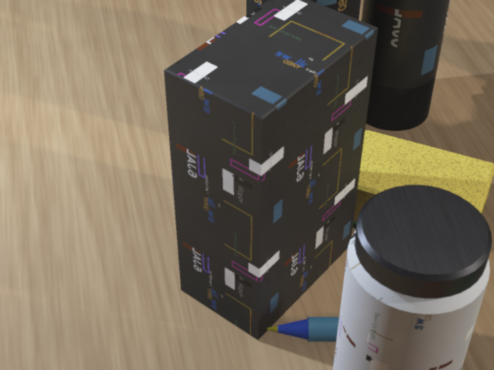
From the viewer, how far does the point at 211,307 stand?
1.702 ft

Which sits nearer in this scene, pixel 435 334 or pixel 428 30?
pixel 435 334

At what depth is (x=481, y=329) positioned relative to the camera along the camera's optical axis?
1.676ft

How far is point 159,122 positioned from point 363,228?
31.8 cm

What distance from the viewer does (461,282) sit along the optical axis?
0.351m

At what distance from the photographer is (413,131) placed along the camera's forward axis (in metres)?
0.647

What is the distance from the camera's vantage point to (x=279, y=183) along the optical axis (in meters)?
0.433

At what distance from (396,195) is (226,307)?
163mm

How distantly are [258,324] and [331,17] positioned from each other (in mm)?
179

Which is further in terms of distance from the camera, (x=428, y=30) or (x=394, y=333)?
(x=428, y=30)

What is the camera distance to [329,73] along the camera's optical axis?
1.390 ft

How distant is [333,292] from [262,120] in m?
0.178

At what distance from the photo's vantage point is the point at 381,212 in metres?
0.372

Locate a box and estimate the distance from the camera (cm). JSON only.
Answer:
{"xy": [267, 156], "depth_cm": 40.9}

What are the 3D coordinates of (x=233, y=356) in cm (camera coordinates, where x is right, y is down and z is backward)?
(-0.8, 10.0, -49.6)

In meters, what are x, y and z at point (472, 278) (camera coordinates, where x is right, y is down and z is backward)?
(0.094, 0.039, -0.354)

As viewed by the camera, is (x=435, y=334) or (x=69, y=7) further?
(x=69, y=7)

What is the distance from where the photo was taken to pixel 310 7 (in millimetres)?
459
